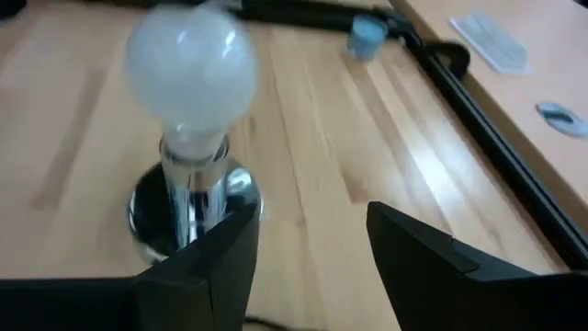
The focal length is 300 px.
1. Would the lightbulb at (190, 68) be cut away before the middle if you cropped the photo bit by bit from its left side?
yes
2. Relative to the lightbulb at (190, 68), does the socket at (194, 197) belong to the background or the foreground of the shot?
the background
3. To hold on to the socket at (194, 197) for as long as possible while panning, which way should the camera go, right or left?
left
